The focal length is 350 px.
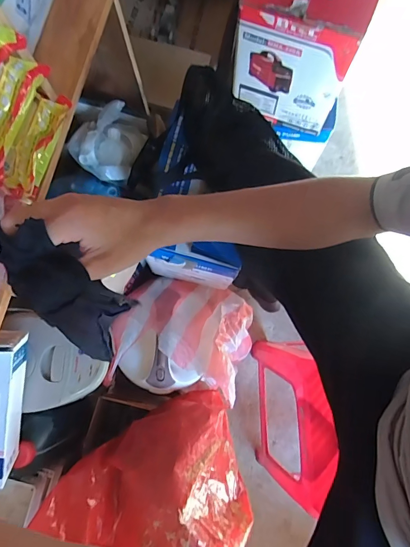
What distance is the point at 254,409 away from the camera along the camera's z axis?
1.034m

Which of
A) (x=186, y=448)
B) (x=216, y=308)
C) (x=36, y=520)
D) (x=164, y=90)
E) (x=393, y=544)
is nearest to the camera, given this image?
(x=393, y=544)

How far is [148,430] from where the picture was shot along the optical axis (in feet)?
2.531

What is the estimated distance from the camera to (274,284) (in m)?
0.580

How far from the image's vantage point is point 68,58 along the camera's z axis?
0.528m

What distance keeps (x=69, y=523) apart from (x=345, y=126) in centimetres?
133.9

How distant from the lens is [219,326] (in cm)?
82.1

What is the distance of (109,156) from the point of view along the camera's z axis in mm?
741

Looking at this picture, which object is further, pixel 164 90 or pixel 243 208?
pixel 164 90

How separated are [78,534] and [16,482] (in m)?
0.184

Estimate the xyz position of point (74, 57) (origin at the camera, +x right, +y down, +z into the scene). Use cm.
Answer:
(-19.4, -32.2, 52.5)

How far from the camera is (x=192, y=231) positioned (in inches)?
13.65

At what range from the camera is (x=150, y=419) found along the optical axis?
79.4 centimetres

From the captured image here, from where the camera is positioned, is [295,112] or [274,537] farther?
[274,537]

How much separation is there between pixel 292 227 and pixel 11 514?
31.77 inches

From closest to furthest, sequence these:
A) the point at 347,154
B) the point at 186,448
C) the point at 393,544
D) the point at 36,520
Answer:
the point at 393,544, the point at 36,520, the point at 186,448, the point at 347,154

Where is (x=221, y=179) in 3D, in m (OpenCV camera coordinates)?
(0.029, -0.168, 0.634)

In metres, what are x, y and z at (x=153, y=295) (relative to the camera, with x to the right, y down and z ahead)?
(-0.125, 0.053, 0.852)

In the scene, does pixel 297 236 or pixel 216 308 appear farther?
pixel 216 308

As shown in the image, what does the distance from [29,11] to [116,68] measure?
221mm

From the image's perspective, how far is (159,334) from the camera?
787 millimetres

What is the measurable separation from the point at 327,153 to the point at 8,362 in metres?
1.093

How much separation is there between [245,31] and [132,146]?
1.001ft
